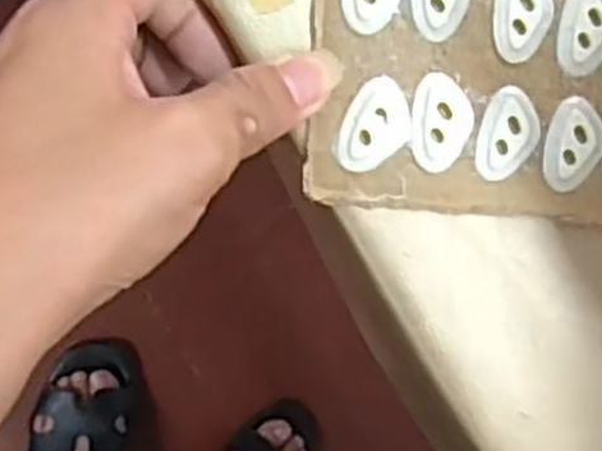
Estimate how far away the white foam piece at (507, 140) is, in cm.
27.1
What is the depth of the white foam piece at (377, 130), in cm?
26.5
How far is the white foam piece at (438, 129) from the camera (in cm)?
26.8
